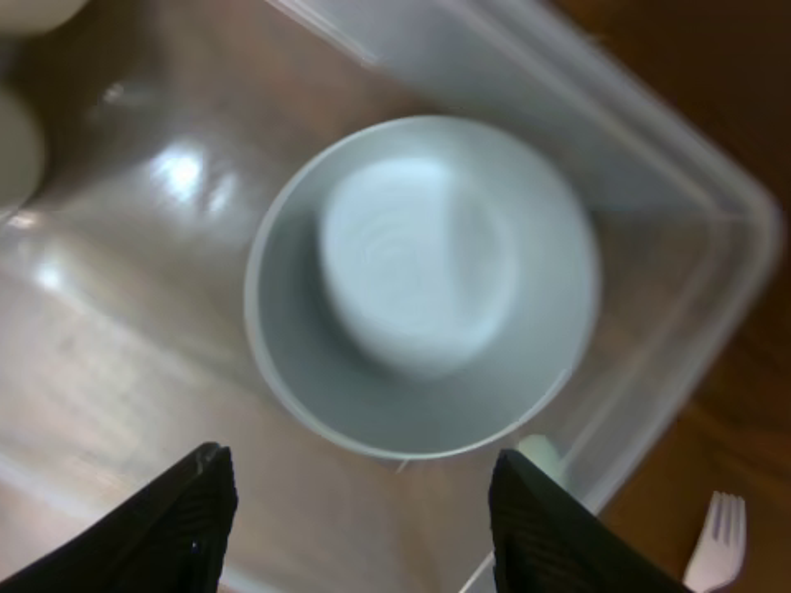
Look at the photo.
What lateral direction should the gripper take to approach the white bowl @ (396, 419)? right
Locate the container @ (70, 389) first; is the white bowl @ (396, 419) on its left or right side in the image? right
